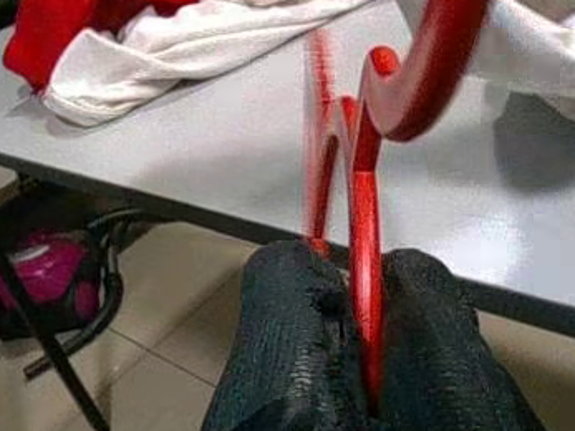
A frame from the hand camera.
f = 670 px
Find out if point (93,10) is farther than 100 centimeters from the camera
No.
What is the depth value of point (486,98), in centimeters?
~38.5 centimeters.
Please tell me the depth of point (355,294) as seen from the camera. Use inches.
~3.0 inches.
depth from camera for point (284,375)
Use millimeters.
~63 millimeters.
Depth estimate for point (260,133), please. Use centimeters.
~43.8 centimeters.
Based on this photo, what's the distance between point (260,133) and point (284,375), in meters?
~0.381 meters.
